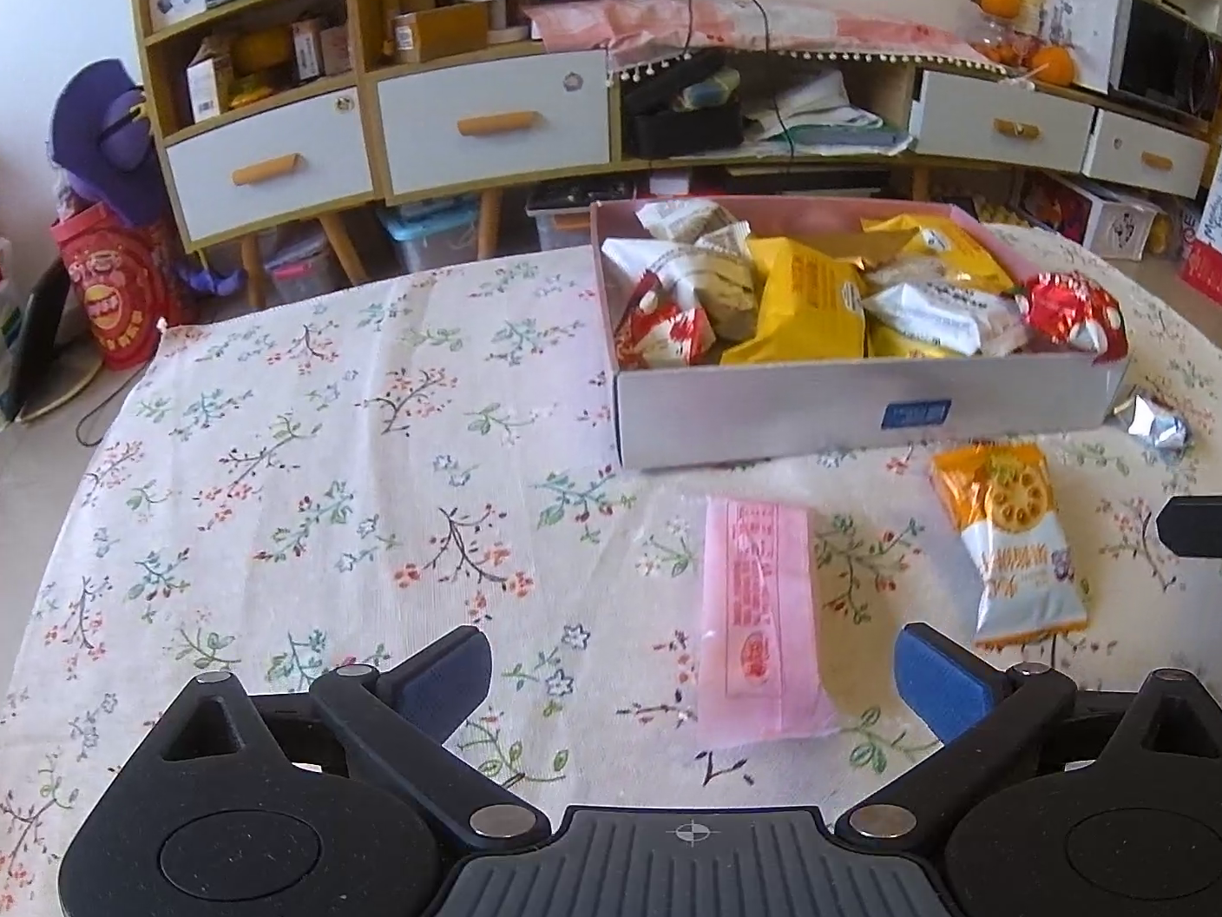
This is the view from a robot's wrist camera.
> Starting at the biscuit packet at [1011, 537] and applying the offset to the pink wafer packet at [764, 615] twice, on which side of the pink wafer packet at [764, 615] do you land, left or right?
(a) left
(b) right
(a)
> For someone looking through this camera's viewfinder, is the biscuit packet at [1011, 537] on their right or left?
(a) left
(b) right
(b)
